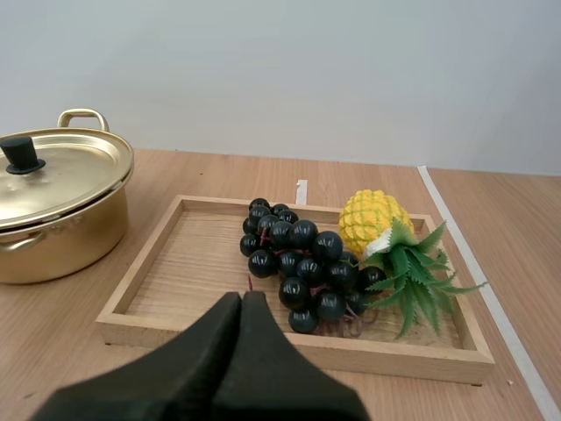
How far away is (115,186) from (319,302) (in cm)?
18.8

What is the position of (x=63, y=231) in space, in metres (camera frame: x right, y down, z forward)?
(-0.165, 0.013, 0.254)

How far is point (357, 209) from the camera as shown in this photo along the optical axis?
280 mm

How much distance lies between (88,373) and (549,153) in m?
0.562

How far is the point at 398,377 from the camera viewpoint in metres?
0.223

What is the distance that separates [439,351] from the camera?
0.215 meters

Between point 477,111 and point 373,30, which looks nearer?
point 373,30

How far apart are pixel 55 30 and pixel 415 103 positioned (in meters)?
0.450

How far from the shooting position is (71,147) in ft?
1.092

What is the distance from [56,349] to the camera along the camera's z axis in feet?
0.767

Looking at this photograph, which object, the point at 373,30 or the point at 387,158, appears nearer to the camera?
the point at 373,30

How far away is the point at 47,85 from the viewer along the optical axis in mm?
451

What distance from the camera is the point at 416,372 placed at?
0.726 feet

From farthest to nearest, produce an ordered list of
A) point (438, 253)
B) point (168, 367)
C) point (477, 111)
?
point (477, 111) → point (438, 253) → point (168, 367)

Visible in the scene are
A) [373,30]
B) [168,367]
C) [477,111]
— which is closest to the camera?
[168,367]

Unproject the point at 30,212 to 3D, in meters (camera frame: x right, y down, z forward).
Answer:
(-0.184, -0.001, 0.245)

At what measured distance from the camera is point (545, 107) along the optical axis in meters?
0.412

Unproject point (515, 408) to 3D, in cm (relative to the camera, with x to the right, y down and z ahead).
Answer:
(14.6, 12.2, 21.0)

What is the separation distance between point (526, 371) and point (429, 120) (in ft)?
1.002

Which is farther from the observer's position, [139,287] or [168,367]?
[139,287]

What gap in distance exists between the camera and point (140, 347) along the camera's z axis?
0.238m

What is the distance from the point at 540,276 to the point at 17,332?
43.0 centimetres

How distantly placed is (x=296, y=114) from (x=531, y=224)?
0.987 ft
